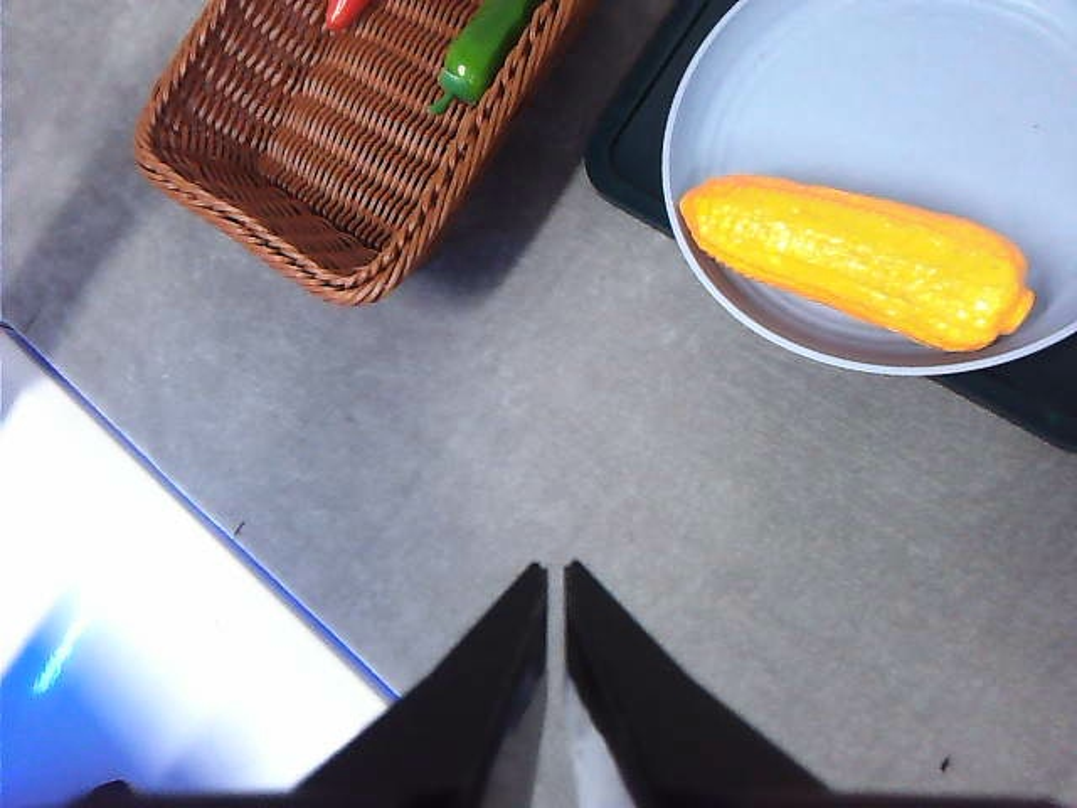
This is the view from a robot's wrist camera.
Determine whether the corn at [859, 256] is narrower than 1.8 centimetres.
nope

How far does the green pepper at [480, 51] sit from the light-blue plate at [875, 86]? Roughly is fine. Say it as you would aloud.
eighteen centimetres

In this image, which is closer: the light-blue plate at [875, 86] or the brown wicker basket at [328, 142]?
the light-blue plate

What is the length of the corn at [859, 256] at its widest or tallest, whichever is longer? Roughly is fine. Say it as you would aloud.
thirteen centimetres

